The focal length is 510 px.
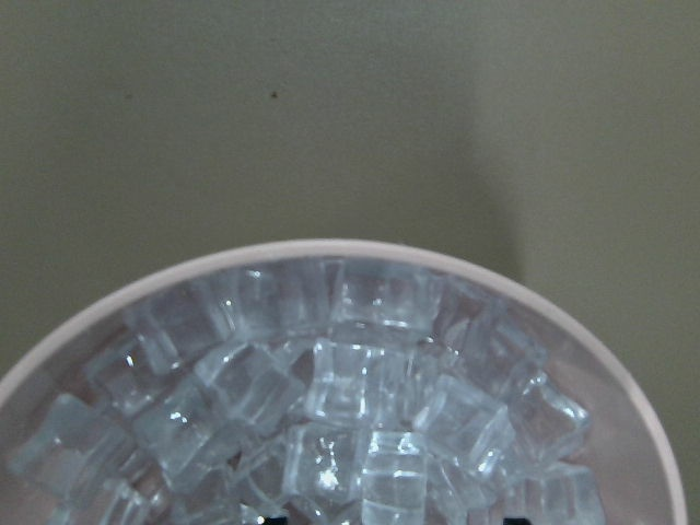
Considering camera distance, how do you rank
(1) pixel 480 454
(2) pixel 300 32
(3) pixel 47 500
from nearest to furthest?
(3) pixel 47 500 < (1) pixel 480 454 < (2) pixel 300 32

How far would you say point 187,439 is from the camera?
0.502 ft

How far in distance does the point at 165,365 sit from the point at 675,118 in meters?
0.22

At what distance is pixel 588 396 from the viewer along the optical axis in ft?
0.55

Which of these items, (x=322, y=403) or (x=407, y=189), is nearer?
(x=322, y=403)

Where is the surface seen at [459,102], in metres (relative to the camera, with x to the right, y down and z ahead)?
(0.043, -0.064, 0.203)

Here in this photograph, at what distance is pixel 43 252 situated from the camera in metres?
0.20

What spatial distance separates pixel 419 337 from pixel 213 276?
0.07 m

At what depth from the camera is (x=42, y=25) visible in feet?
0.61

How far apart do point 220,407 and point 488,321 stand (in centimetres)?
8.8

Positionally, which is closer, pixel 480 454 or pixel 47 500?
pixel 47 500

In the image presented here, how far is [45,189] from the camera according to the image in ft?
0.65

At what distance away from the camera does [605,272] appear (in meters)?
0.22

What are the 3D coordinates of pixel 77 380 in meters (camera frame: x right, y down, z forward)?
(-0.075, 0.033, 0.138)

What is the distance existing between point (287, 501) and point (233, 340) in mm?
60

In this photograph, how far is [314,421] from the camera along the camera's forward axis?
16.0 centimetres

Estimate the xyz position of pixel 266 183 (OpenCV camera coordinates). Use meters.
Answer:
(-0.034, -0.031, 0.204)

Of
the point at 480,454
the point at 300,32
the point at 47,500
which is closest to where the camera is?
the point at 47,500

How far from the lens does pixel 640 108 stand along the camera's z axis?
0.21m

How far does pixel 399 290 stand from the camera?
15.1 cm

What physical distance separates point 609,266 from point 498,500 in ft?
0.38

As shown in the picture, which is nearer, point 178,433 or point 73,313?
point 178,433

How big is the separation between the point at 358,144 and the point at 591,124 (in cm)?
9.7
